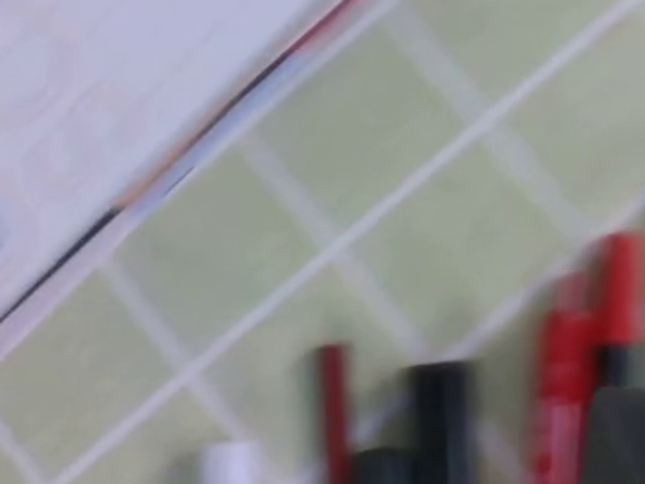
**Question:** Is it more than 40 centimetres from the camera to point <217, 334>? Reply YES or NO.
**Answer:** NO.

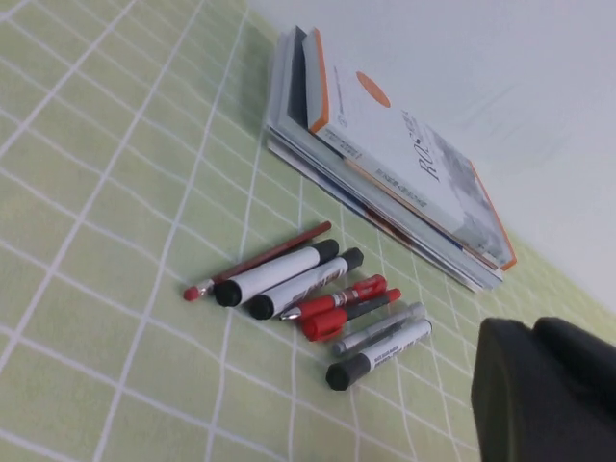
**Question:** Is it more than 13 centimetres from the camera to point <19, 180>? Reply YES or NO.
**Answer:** YES.

